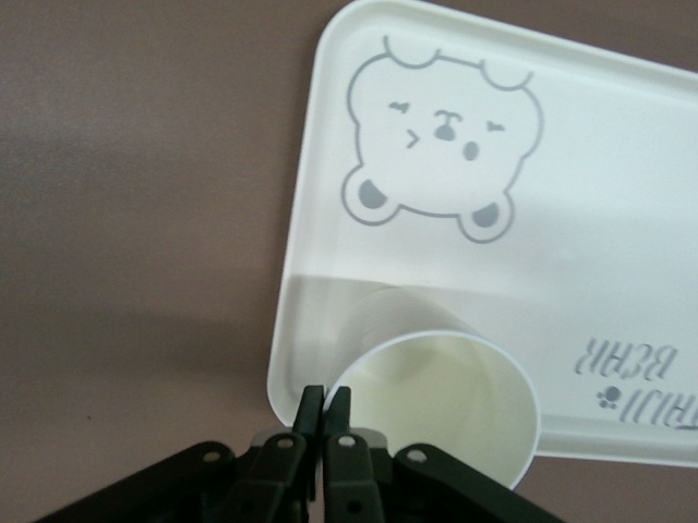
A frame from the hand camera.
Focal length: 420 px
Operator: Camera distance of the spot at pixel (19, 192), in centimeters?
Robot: Approx. 19.4 centimeters.
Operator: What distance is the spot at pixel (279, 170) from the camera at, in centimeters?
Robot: Approx. 20.8 centimeters.
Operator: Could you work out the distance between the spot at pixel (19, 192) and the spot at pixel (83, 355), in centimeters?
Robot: Approx. 8.4 centimeters.
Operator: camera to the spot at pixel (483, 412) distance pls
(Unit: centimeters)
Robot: Approx. 18.6 centimeters.
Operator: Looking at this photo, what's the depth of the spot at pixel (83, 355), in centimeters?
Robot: Approx. 21.2 centimeters.
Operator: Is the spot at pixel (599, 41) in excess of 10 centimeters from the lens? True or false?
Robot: True.
